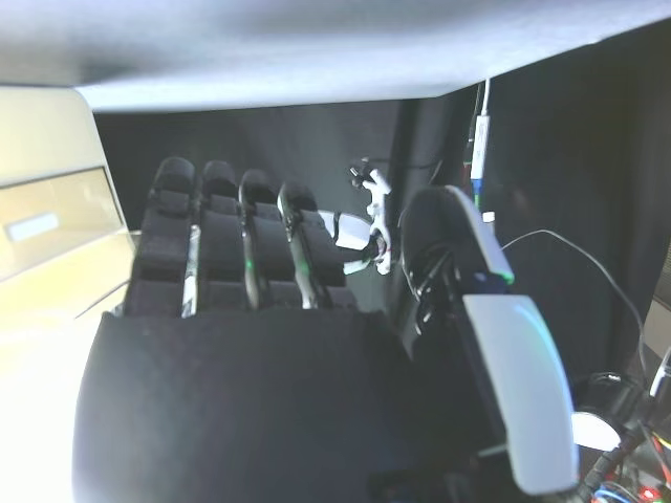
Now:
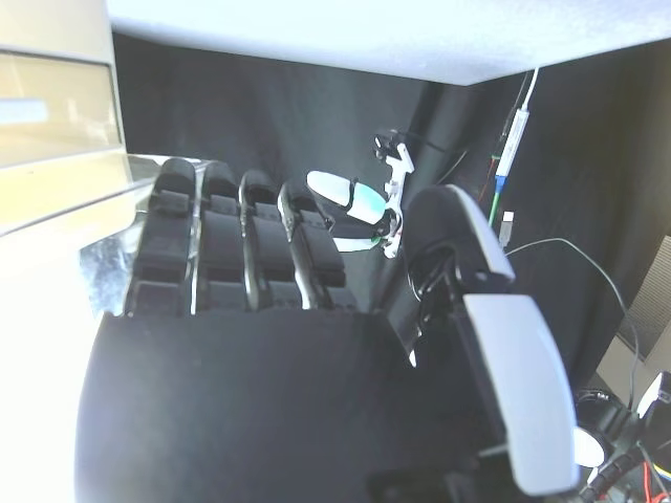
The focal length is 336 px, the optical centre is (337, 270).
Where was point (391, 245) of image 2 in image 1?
[383, 262]
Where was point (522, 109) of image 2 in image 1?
[482, 114]
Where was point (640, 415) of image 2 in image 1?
[651, 392]
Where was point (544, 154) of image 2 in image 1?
[533, 144]
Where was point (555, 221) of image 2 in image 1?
[559, 206]
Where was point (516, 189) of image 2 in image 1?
[512, 182]
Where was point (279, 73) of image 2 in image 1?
[266, 121]
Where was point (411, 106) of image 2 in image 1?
[392, 125]
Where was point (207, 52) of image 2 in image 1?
[200, 115]
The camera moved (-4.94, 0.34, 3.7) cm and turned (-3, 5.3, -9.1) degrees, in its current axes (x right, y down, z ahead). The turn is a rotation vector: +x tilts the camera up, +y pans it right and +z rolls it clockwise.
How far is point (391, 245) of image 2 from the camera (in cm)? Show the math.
Match in image 1: (383, 262)
Lens distortion: small
Corrected for the turn = (383, 262) rotated by (3, -5.3, 9.1) degrees = (354, 249)
Parallax in x = 354 − 391 = -37 px
Pixels from centre = 354 − 337 = 17 px
Depth = (focal length × move right − pixels from centre × move ahead) ÷ parallax = (336 × (-4.94) − 17 × 3.7) ÷ (-37) = (-1659.84 − 62.9) ÷ (-37) = -1722.74 ÷ (-37) = 46.6 cm
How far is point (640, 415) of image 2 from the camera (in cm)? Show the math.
Match in image 1: (651, 392)
Lens distortion: too large to triangulate
Depth by eye ≈ 37.7 cm
